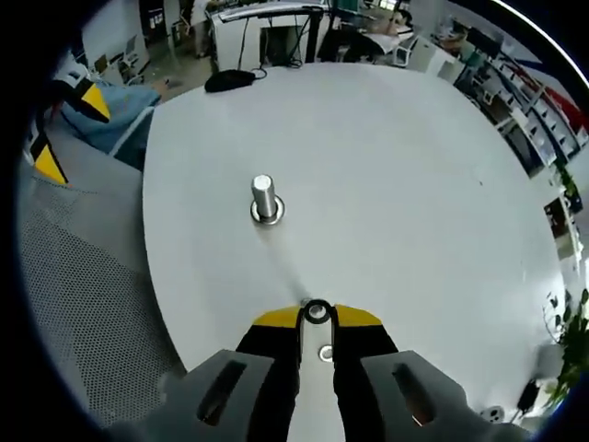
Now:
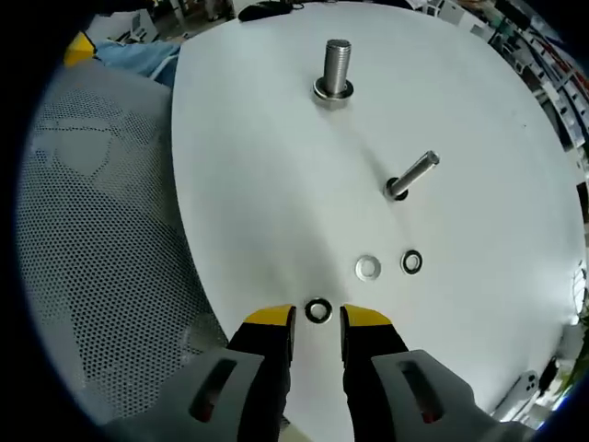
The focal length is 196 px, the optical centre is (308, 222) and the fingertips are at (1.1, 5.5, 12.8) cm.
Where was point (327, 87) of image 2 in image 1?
[260, 212]
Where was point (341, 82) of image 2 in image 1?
[272, 207]
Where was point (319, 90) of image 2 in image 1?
[255, 213]
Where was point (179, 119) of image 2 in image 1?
[149, 211]
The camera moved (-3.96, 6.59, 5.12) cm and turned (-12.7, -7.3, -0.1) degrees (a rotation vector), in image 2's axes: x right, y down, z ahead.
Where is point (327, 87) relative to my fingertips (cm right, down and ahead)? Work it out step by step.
In image 1: (260, 212)
Lens distortion: too large to triangulate
Depth ≈ 14.1 cm
Right of the camera ≈ 1.6 cm
Down from the camera ≈ -11.7 cm
From the fingertips = (right, down, depth) - fingertips = (1.6, -11.7, 14.1) - (1.1, 5.5, 12.8) = (0.5, -17.2, 1.3) cm
If I closed now, would that point be between the fingertips? no
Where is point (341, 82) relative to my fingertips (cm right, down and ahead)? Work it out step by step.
In image 1: (272, 207)
Lens distortion: too large to triangulate
Depth ≈ 13.3 cm
Right of the camera ≈ 2.8 cm
Down from the camera ≈ -11.8 cm
From the fingertips = (right, down, depth) - fingertips = (2.8, -11.8, 13.3) - (1.1, 5.5, 12.8) = (1.7, -17.3, 0.5) cm
If I closed now, would that point be between the fingertips? no
